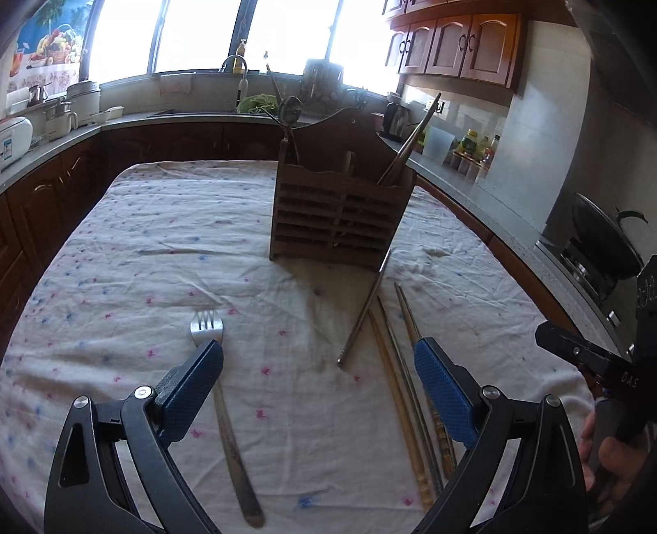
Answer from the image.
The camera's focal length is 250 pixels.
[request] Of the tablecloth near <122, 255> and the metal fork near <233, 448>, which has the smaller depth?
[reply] Comparing the tablecloth near <122, 255> and the metal fork near <233, 448>, the smaller distance from the camera belongs to the metal fork.
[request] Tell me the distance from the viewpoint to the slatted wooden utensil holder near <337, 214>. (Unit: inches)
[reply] The slatted wooden utensil holder near <337, 214> sits 10.6 inches from the camera.
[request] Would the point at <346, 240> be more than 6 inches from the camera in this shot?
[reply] yes
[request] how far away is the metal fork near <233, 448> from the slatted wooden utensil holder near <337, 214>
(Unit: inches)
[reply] The direct distance between the slatted wooden utensil holder near <337, 214> and the metal fork near <233, 448> works out to 9.4 inches.
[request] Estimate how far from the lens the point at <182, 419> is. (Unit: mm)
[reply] Seen from the camera, the point at <182, 419> lies at a depth of 66 millimeters.
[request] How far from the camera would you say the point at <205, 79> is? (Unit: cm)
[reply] From where the picture was taken, the point at <205, 79> is about 119.7 centimeters away.
